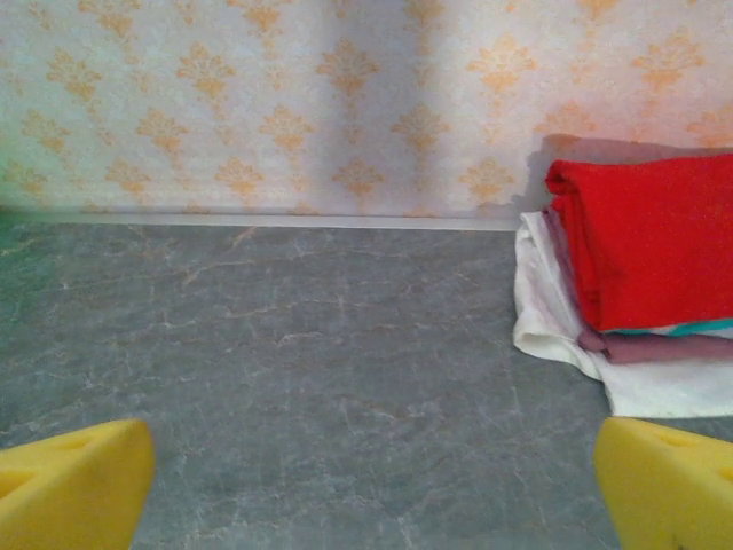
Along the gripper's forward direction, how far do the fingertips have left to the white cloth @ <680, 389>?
The white cloth @ <680, 389> is 198 mm ahead.
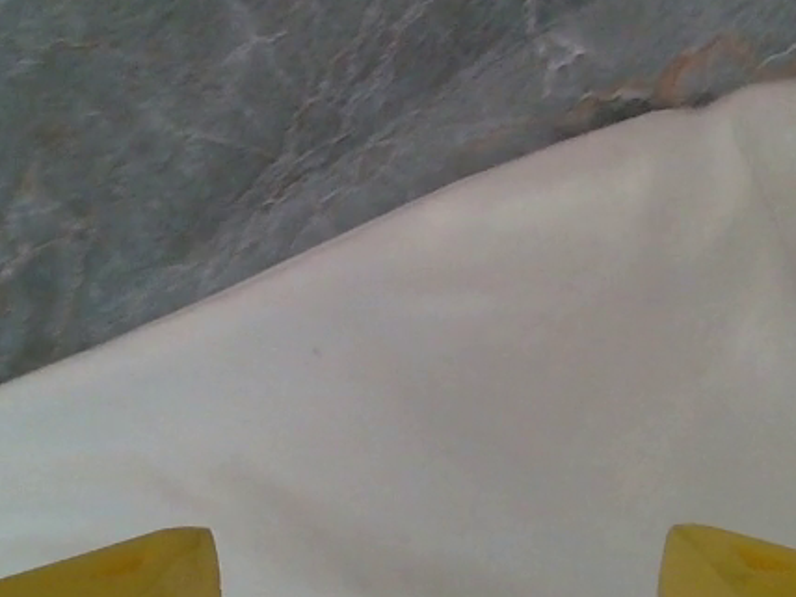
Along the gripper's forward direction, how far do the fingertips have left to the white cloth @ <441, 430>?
The white cloth @ <441, 430> is 50 mm ahead.
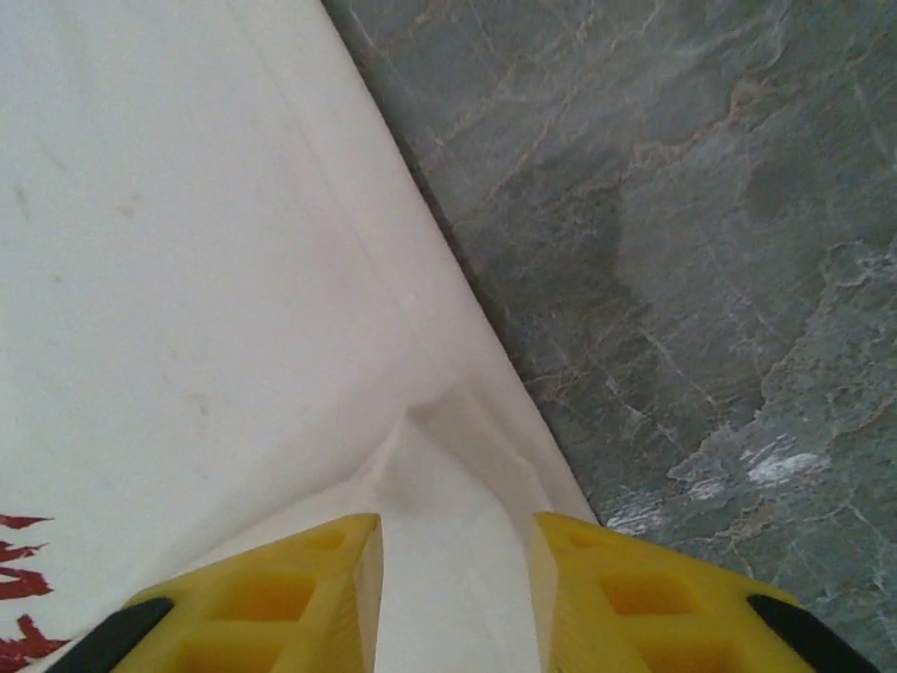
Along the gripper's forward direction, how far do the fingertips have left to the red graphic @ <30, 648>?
The red graphic @ <30, 648> is 59 mm ahead.
